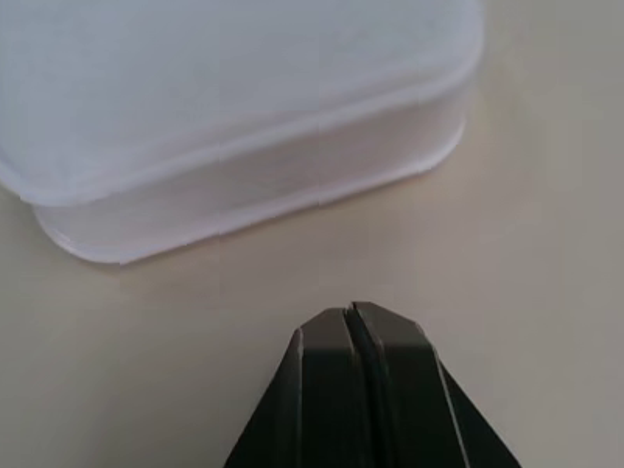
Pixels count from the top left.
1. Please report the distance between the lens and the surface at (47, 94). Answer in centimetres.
10.1 centimetres
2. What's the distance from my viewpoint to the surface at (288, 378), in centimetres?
7.0 centimetres
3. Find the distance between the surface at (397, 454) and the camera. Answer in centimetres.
5.8 centimetres
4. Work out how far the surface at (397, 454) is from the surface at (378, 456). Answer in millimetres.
2 millimetres
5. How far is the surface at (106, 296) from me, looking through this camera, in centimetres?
11.2 centimetres
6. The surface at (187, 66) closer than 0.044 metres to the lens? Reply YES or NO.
NO
